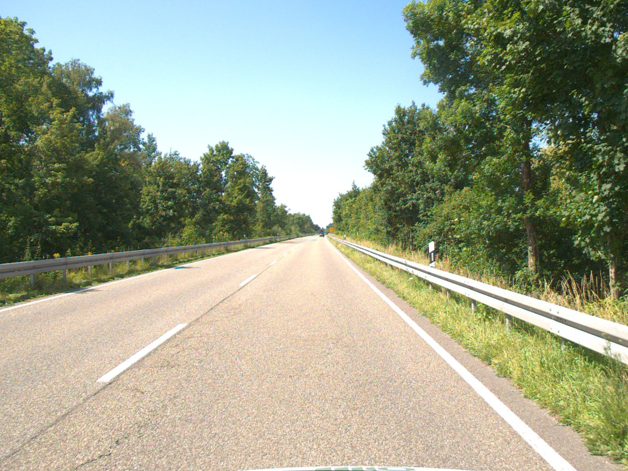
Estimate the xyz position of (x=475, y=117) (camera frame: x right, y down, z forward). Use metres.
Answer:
(5.54, -3.85, 21.61)

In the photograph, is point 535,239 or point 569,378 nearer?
point 569,378

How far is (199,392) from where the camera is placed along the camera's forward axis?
6159 mm

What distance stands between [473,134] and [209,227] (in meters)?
52.2

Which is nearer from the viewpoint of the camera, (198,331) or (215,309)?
(198,331)

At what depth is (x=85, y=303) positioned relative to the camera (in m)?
13.8

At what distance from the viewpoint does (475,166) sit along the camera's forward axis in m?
24.1

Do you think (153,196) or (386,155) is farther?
(153,196)

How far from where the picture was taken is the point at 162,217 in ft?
160

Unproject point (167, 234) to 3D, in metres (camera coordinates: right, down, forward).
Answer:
(-11.35, -0.07, 49.36)

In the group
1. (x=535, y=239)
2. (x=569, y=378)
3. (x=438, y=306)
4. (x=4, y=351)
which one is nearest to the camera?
(x=569, y=378)

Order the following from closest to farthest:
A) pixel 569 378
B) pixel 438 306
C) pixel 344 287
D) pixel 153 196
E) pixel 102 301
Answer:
pixel 569 378, pixel 438 306, pixel 102 301, pixel 344 287, pixel 153 196

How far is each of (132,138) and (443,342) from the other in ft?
225

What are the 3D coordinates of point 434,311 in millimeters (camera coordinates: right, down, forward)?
(2193, 1321, 11460)

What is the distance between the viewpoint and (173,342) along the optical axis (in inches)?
352

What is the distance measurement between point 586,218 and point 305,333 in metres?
6.67

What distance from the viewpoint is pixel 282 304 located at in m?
13.9

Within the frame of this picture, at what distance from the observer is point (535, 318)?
7494mm

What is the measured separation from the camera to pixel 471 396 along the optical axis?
19.8ft

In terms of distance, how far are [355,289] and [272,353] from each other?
978 centimetres

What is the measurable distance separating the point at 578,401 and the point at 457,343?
3.77 metres

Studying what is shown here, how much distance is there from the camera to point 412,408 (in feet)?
18.7

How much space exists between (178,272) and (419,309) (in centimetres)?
1398
